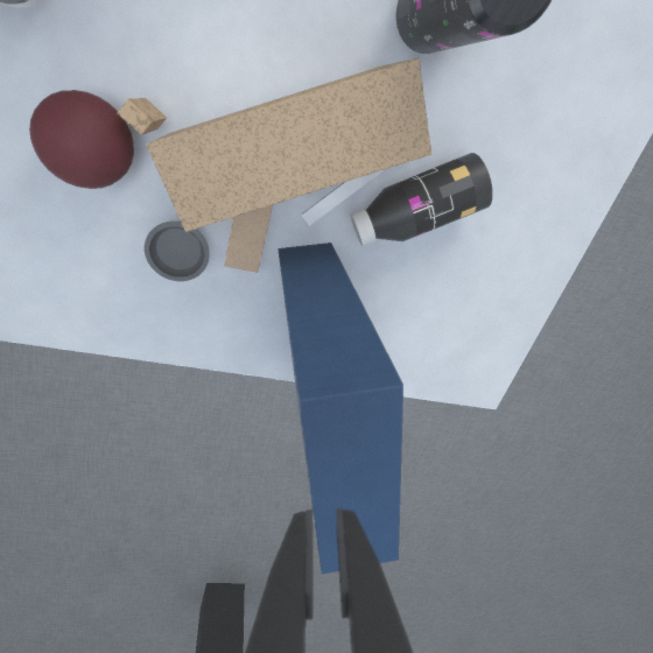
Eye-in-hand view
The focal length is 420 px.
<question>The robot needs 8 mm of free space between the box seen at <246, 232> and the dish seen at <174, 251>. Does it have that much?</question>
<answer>yes</answer>
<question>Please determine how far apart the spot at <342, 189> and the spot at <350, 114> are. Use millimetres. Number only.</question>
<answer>110</answer>
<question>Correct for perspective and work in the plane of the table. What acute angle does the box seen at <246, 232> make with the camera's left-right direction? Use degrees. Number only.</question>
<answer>74</answer>
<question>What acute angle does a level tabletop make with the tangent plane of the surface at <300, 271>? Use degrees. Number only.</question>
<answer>90</answer>
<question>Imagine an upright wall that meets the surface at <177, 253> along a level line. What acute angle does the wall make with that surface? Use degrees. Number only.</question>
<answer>90</answer>
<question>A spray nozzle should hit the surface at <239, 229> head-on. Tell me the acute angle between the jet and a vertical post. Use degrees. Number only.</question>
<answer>0</answer>
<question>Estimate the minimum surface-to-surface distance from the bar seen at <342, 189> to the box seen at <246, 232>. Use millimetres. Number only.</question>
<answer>28</answer>
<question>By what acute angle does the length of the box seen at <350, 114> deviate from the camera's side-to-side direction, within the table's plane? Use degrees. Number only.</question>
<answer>15</answer>
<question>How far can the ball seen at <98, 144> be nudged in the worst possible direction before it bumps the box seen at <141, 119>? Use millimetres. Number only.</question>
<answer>5</answer>
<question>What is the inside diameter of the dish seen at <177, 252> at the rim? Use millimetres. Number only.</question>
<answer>48</answer>
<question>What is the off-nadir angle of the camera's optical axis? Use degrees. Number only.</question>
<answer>30</answer>
